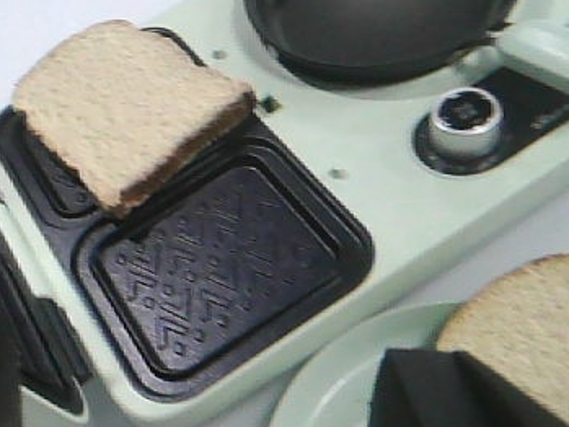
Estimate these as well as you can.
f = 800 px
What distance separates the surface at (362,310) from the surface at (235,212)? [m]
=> around 0.084 meters
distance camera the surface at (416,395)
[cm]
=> around 10.0 centimeters
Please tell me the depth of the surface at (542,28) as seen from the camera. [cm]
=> around 40.9 centimeters
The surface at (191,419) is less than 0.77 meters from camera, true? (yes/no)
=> yes
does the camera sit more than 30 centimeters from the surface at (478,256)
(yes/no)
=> yes
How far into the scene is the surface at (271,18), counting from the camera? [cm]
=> around 49.6 centimeters
